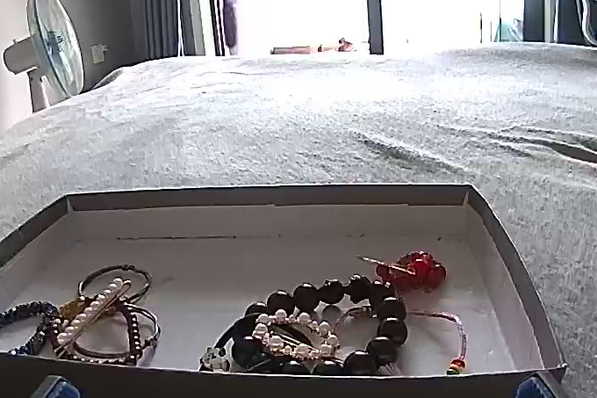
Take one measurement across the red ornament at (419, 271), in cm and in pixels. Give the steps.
Real size ≈ 4.0 cm
Endpoints: (376, 271), (446, 271)
Apparent size = 446 - 376 = 70 px
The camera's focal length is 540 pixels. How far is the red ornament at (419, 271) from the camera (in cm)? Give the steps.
Depth = focal length × real size / apparent size = 540 × 4.0 / 70 = 30.9 cm
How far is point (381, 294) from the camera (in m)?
0.274
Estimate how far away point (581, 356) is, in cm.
23.0
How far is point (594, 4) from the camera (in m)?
1.396
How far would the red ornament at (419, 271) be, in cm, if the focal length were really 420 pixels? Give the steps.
Depth = focal length × real size / apparent size = 420 × 4.0 / 70 = 24.0 cm
